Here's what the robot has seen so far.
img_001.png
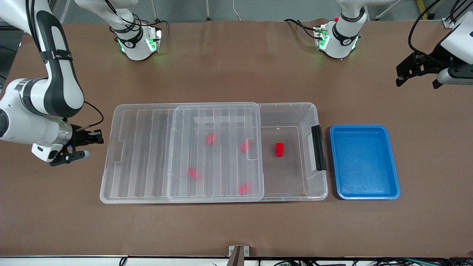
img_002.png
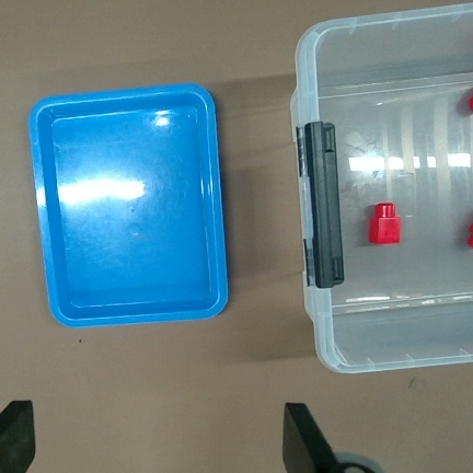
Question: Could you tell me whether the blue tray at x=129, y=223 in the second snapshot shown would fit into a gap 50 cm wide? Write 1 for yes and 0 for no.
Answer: 1

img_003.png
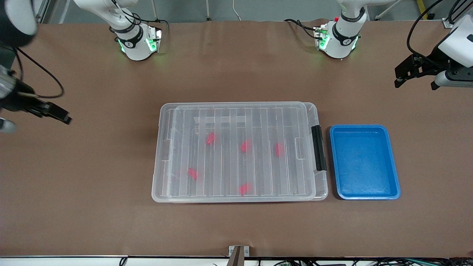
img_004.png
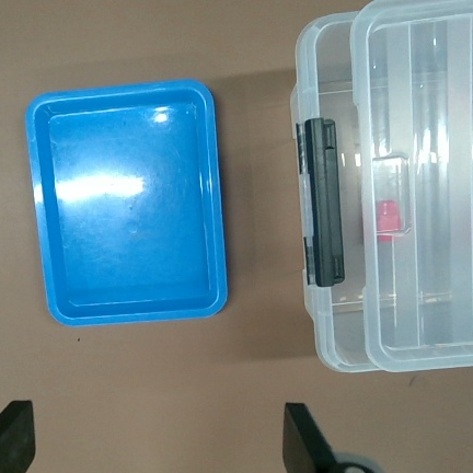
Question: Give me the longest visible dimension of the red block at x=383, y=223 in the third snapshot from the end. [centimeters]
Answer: Approx. 5.8 cm.

